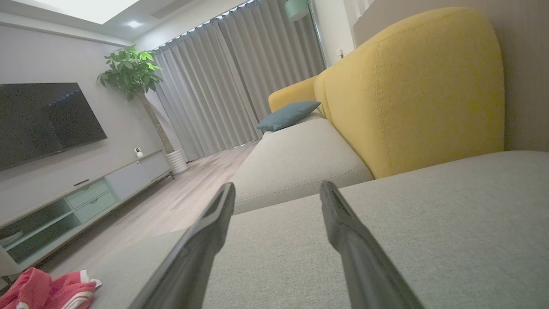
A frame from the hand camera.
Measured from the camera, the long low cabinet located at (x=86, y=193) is 198 cm away.
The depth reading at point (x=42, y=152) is 193 cm.
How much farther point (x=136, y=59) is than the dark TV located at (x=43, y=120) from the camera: 102 cm.
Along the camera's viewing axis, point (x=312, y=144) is 95 cm out.
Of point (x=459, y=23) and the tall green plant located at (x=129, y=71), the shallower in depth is point (x=459, y=23).
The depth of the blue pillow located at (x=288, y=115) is 174 cm.
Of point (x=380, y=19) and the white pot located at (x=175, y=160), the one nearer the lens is point (x=380, y=19).
